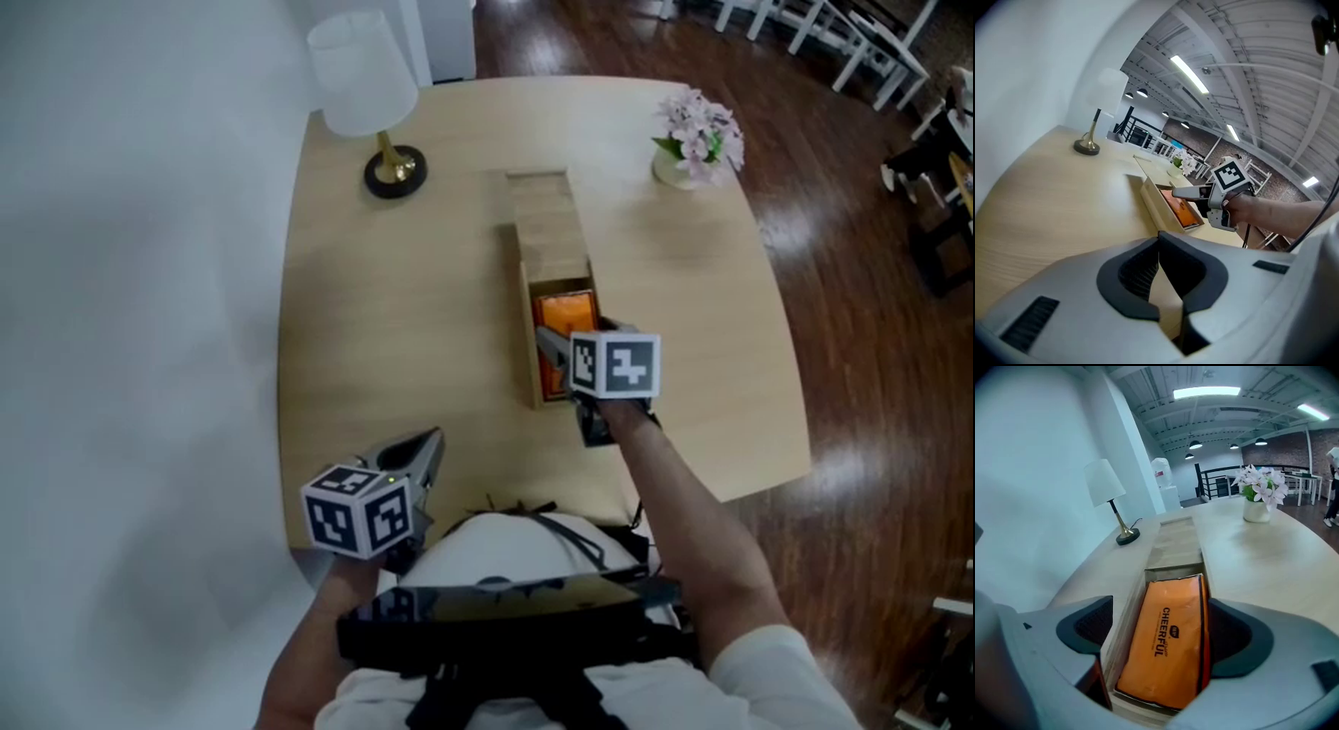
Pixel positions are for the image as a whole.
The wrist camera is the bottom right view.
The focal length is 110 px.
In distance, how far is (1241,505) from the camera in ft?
1.48

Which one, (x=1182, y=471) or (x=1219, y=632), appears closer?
(x=1219, y=632)

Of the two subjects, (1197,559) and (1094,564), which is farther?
(1094,564)

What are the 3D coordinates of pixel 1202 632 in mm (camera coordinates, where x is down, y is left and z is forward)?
(84, -45, 85)

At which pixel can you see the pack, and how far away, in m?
(1167,640), 0.086 m

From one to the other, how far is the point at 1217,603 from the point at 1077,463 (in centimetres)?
90.5

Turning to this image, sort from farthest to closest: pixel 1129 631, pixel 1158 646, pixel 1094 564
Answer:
pixel 1094 564 → pixel 1129 631 → pixel 1158 646

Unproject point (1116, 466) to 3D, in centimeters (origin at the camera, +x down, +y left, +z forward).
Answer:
(-75.7, 38.8, 83.1)

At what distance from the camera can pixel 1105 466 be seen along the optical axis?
0.34 metres

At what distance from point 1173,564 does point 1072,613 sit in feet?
0.53

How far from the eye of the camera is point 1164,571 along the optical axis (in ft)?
0.63

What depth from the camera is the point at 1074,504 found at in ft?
1.63

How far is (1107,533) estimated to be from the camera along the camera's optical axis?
2.397ft

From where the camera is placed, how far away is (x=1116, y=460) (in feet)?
2.63

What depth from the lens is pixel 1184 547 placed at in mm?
215

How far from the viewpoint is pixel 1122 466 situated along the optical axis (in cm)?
82.9

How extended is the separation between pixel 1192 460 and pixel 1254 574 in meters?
5.91

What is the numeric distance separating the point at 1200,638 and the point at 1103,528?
776 mm
